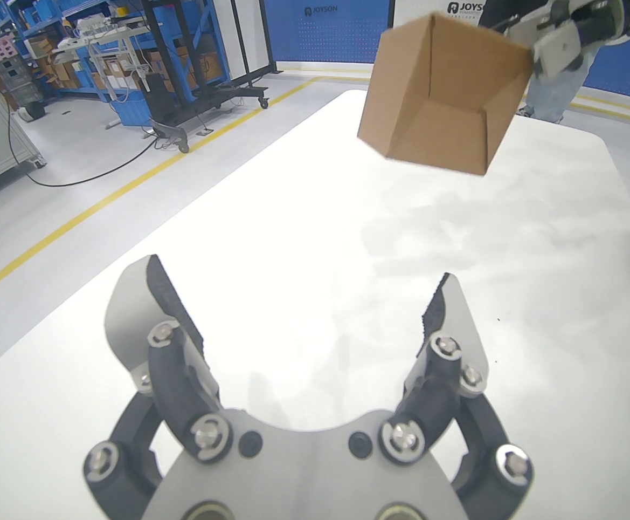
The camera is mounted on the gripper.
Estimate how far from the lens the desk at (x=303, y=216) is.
I'd say 14.1 inches.

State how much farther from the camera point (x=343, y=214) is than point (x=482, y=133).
Point (x=343, y=214) is farther by 7.1 inches.

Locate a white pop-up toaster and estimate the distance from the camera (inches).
This photo doesn't show any white pop-up toaster.

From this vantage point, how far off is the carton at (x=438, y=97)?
Its depth is about 6.4 inches.

